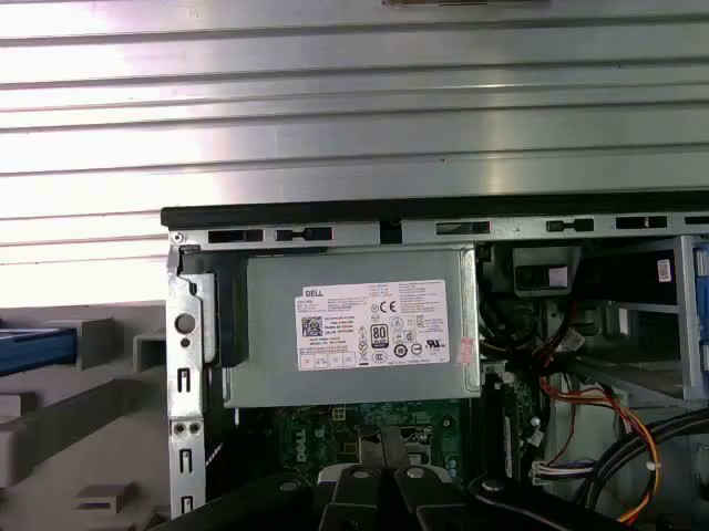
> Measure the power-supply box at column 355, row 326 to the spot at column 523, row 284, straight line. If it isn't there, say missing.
0.090 m
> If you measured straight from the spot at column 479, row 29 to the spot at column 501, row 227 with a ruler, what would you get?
0.267 m
